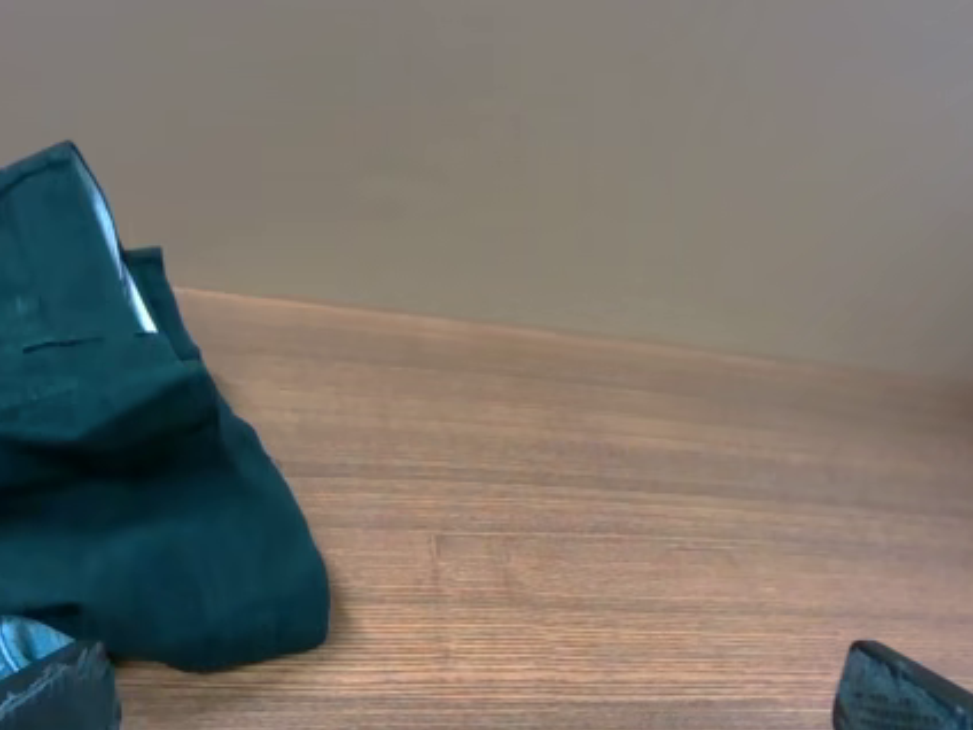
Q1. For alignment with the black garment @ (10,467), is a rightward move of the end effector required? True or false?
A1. False

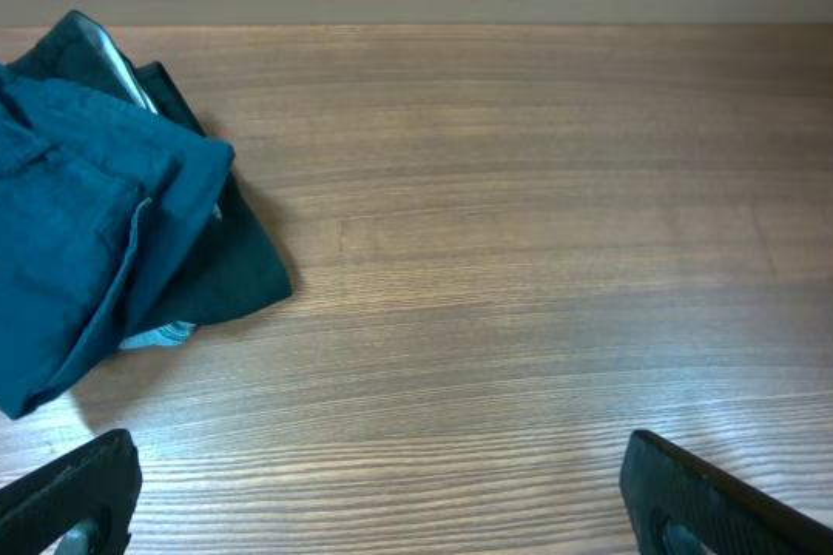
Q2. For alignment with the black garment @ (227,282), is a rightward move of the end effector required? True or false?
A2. False

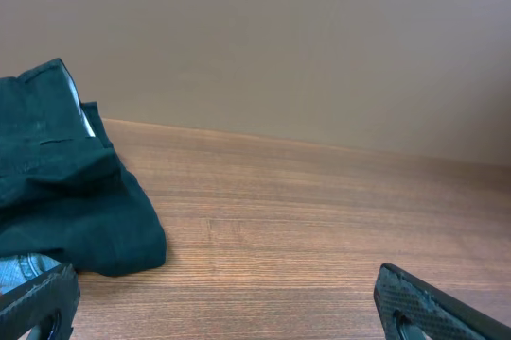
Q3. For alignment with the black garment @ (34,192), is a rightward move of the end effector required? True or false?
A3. False

